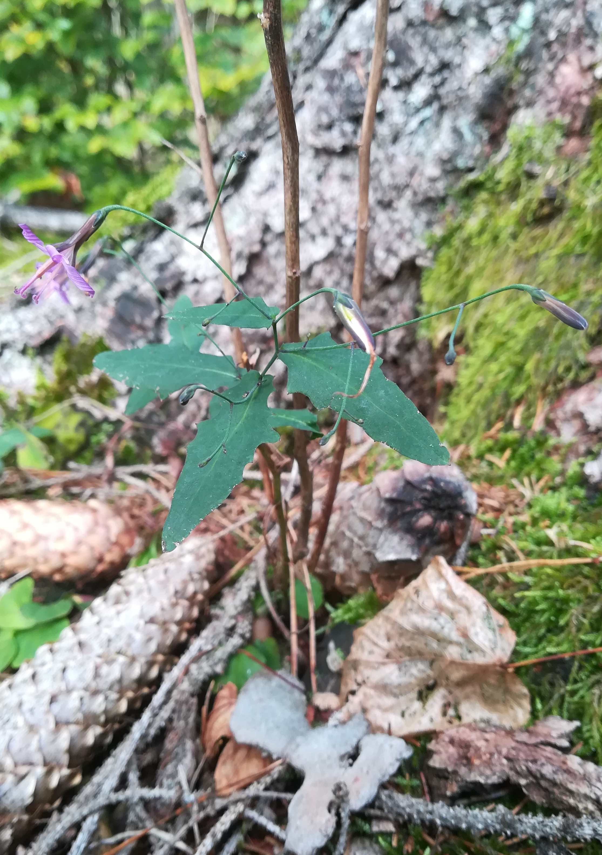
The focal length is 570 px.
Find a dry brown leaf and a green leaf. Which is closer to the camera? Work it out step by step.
Dry brown leaf: at (433, 662), depth ≈ 18.8 cm
Green leaf: at (222, 465), depth ≈ 13.8 cm
Compare the depths: 13.8 < 18.8
Answer: green leaf
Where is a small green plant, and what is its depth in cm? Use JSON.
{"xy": [251, 387], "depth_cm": 15.3}
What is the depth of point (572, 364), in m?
0.237
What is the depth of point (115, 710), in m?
0.192
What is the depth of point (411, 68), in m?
0.278
